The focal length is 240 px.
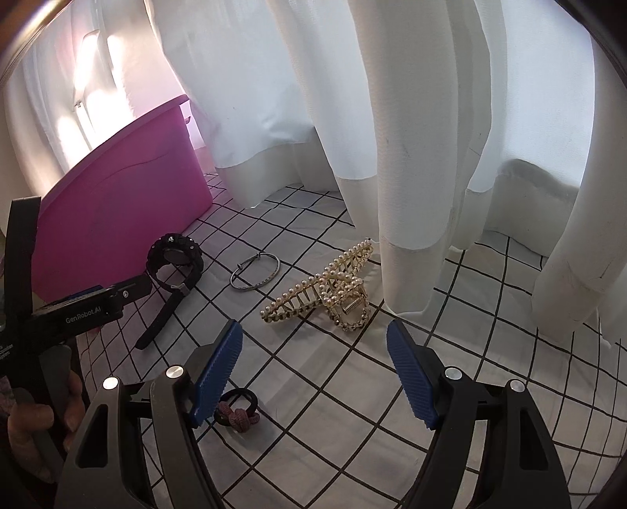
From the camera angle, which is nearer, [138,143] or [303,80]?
[303,80]

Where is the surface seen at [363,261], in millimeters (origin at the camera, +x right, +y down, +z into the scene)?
(42, -5, 211)

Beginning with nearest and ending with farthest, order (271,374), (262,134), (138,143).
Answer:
(271,374) < (138,143) < (262,134)

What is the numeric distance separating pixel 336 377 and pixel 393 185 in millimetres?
129

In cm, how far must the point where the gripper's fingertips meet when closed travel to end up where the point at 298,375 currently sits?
5.5

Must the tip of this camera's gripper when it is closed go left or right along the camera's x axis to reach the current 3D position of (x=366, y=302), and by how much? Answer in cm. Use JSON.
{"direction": "right", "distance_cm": 3.6}

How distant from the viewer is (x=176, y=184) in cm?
28.5

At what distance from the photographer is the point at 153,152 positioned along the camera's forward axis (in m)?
0.23

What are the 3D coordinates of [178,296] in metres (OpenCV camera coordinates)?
(-0.145, 0.031, 0.226)

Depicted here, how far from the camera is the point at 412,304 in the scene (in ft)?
0.55

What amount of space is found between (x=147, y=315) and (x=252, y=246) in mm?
154

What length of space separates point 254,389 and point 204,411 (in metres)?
0.10

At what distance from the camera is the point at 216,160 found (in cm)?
28.9

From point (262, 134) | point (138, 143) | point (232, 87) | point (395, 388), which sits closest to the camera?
point (395, 388)

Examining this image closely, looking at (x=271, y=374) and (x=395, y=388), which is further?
(x=271, y=374)

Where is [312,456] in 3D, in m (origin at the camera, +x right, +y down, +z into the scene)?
(-0.001, 0.123, 0.121)

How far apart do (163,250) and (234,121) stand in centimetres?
17.9

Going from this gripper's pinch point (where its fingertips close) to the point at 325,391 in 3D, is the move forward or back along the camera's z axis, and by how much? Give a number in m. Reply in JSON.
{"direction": "forward", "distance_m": 0.022}

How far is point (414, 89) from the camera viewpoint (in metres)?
0.07

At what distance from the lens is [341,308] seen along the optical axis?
0.17 meters

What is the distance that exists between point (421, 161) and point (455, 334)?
130mm

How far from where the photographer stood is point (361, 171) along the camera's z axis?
184 millimetres

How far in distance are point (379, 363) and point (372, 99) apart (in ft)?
0.52

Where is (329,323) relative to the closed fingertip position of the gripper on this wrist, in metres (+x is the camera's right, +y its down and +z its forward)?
(0.010, 0.007, 0.057)

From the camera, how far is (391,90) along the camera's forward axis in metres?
0.07

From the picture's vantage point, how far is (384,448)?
0.12 metres

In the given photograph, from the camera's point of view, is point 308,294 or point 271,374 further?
point 308,294
